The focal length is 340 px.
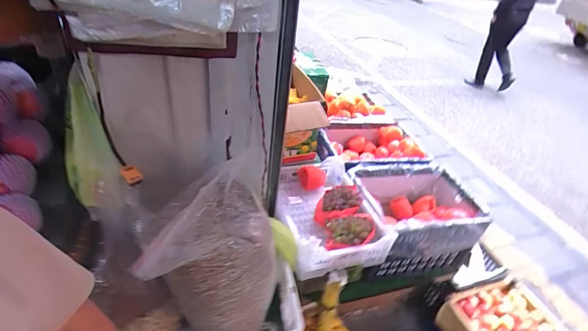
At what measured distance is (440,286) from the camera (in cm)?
167.6

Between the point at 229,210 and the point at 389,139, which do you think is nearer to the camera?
the point at 229,210

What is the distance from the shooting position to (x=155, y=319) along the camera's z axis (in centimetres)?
77.0

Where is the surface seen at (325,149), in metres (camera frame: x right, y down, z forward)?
(0.142, -0.070, 1.542)

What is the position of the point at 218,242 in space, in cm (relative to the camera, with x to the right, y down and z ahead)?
(-15.0, 15.3, 67.3)

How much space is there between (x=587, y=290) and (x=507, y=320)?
0.897 metres

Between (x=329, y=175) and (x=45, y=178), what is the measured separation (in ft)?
3.115

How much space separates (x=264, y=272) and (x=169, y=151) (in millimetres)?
363

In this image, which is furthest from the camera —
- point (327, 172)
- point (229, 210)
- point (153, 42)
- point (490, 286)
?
point (490, 286)

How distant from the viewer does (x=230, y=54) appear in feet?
2.223

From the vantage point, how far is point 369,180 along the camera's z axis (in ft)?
4.731

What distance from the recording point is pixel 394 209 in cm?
149.7

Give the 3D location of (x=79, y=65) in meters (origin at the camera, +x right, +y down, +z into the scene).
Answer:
(-0.432, -0.202, 0.685)

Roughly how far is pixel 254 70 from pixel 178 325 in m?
0.633

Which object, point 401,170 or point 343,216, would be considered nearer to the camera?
point 343,216

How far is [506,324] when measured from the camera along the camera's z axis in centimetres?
145.2

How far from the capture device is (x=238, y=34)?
61.1 cm

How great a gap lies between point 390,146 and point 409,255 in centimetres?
60.9

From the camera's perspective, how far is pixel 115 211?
77.5cm

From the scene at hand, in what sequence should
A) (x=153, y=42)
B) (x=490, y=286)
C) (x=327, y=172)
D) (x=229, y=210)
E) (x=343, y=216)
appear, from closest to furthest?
(x=153, y=42), (x=229, y=210), (x=343, y=216), (x=327, y=172), (x=490, y=286)

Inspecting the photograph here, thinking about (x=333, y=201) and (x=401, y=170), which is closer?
(x=333, y=201)

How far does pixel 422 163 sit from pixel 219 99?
1069 mm

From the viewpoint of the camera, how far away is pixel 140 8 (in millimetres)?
550
